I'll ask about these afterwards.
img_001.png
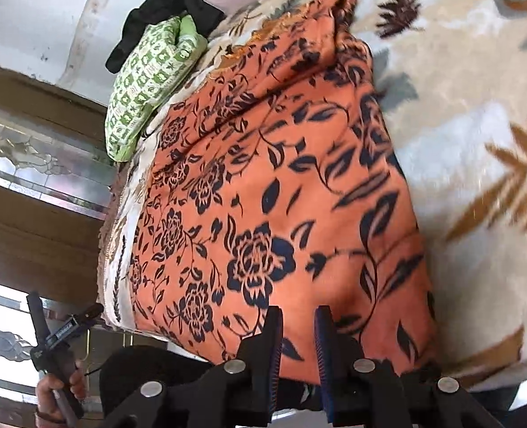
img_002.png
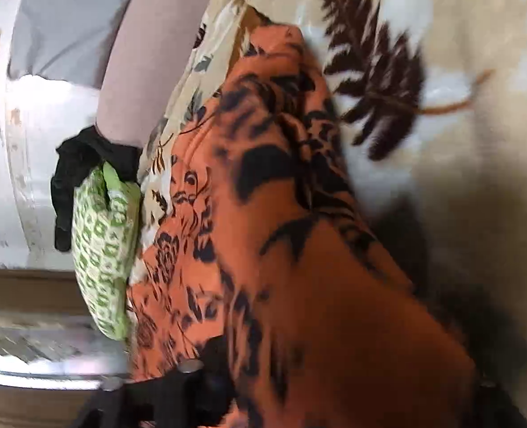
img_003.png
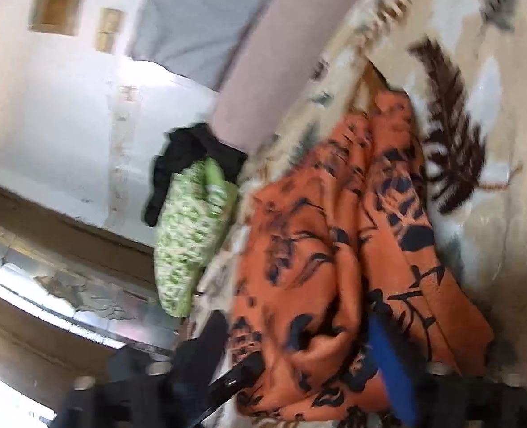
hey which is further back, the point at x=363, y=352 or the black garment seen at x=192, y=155 the black garment seen at x=192, y=155
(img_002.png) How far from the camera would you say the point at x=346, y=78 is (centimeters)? approx. 13.3 centimetres
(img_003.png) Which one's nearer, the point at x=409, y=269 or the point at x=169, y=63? the point at x=409, y=269
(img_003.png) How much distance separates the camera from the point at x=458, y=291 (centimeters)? approx. 8.5 centimetres
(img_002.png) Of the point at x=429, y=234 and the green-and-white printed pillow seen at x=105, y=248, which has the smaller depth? the point at x=429, y=234
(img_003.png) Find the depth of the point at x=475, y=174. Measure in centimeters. approx. 13.2 centimetres
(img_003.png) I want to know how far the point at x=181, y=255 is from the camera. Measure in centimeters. approx. 74.1 centimetres
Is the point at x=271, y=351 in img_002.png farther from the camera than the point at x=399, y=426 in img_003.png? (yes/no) no
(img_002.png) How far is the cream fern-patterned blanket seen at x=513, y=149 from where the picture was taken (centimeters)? approx. 5.9 centimetres
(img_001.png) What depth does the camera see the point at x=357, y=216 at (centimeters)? approx. 16.3 centimetres
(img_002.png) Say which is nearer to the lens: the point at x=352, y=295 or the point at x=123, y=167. the point at x=352, y=295
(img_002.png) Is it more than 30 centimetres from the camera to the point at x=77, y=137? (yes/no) yes
